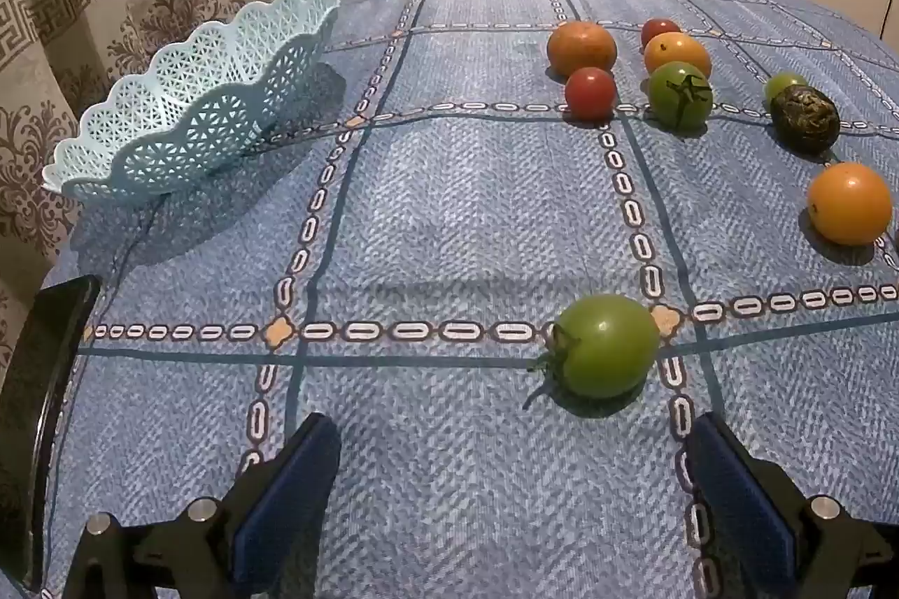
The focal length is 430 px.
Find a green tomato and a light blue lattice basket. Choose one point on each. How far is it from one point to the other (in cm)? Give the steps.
Green tomato: at (606, 345), depth ≈ 10.5 cm
Light blue lattice basket: at (197, 110), depth ≈ 12.5 cm
Gap in the image plane ≈ 17.1 cm
Depth gap = 12.5 - 10.5 = 2.0 cm
Distance = √(gap in the image plane² + depth gap²) = √(17.1² + 2.0²) = 17.2 cm
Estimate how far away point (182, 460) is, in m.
0.104
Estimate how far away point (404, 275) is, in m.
0.145
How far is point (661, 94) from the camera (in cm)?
18.0
